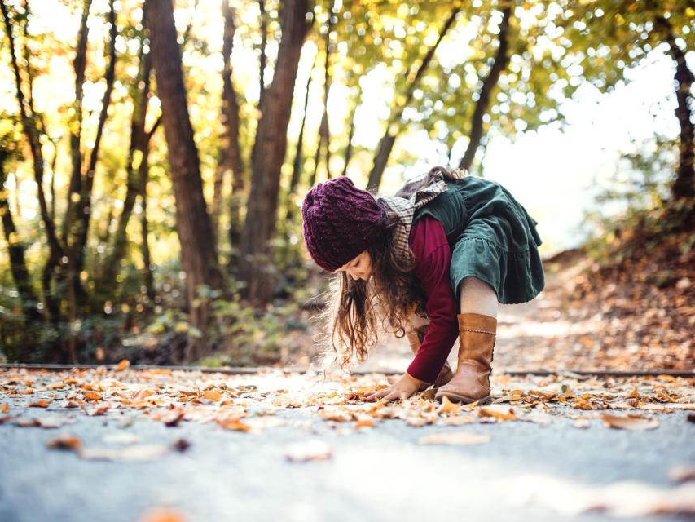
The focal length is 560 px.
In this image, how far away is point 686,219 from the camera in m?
7.42

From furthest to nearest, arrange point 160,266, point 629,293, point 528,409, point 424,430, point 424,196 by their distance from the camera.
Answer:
point 160,266
point 629,293
point 424,196
point 528,409
point 424,430

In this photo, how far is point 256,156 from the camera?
6.91 metres

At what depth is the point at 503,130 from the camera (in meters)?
9.16

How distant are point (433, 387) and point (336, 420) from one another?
1050mm

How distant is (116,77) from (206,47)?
1829 mm

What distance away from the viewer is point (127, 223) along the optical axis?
842 centimetres

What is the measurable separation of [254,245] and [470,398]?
504 centimetres

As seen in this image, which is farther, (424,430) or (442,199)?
(442,199)

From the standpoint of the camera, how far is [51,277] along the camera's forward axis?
6632mm

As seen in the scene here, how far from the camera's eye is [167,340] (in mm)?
6625

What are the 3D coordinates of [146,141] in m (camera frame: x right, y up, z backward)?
(-3.11, 1.84, -8.76)

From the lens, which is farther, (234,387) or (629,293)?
(629,293)

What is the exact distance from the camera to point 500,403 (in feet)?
7.47

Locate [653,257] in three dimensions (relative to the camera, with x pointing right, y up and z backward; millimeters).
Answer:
(4189, 50, -7556)

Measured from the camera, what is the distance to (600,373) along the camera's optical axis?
11.9ft

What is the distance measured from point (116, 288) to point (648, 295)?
680 cm

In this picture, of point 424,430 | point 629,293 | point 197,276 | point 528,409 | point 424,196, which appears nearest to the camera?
point 424,430

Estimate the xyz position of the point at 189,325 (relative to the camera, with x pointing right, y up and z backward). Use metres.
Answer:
(-1.74, -0.71, -6.24)

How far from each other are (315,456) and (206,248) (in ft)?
16.7

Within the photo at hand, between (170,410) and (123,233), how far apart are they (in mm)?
6869

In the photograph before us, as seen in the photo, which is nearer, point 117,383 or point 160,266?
point 117,383

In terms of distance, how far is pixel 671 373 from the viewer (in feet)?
11.3
